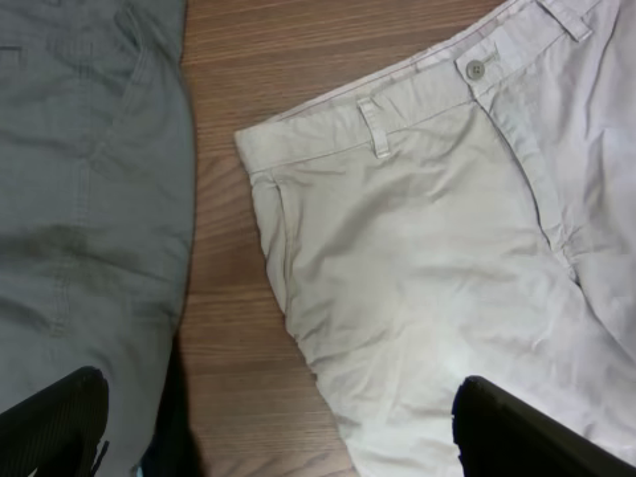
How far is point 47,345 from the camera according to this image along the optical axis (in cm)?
34.1

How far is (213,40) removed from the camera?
1.302 ft

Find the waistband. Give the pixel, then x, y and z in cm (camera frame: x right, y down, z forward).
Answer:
(415, 86), at (8.8, -13.9, 40.1)

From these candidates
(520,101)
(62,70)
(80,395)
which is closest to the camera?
(80,395)

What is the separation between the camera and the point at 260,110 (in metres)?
0.399

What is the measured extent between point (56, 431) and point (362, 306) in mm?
343

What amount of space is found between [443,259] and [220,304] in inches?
8.27

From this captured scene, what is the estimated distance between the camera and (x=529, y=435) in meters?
0.072

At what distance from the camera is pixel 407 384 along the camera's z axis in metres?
0.395

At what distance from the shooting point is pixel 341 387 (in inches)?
15.59

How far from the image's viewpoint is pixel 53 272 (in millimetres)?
339

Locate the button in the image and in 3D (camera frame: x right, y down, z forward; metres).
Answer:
[475, 69], at (0.141, -0.153, 0.402)

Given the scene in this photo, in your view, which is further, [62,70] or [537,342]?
[537,342]

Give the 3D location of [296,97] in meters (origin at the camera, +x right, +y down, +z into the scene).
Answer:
(-0.021, -0.131, 0.399)

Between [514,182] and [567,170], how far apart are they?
0.048 m

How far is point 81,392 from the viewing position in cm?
8.1

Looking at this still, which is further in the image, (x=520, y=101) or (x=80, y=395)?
(x=520, y=101)

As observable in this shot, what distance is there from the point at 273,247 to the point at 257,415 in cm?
16.0

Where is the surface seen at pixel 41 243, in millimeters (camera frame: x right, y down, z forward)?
(-238, 4, 350)
